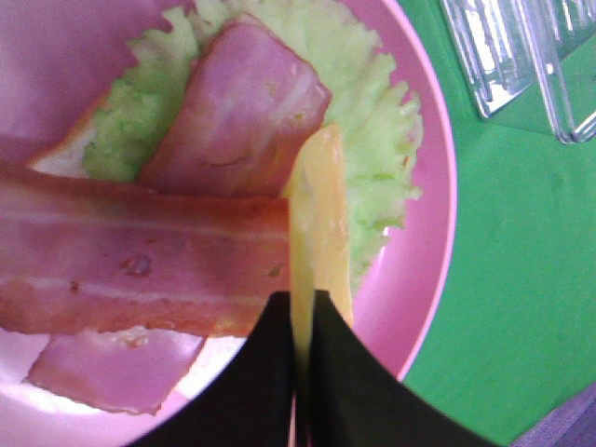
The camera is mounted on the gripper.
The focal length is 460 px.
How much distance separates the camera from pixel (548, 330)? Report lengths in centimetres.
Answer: 28.9 centimetres
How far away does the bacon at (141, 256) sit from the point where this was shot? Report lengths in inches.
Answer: 5.2 inches
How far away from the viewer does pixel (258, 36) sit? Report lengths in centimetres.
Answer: 13.6 centimetres
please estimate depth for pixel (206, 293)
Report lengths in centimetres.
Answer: 14.4 centimetres
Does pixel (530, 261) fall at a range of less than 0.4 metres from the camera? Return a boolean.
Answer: true
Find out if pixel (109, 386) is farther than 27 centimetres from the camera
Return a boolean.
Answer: false
